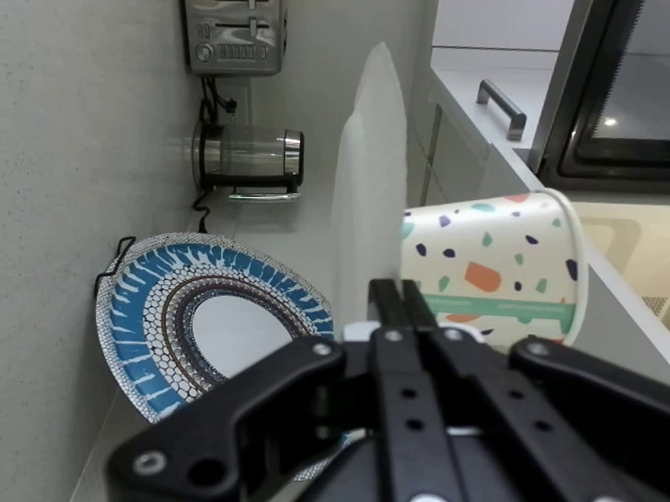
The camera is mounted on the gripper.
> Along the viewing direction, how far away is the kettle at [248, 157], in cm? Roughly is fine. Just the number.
113
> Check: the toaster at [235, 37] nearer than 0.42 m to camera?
nope
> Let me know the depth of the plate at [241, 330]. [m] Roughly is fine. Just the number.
0.73
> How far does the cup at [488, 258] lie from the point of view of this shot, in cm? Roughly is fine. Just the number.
21
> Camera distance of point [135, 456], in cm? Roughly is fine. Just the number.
8
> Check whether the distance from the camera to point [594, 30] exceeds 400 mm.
yep
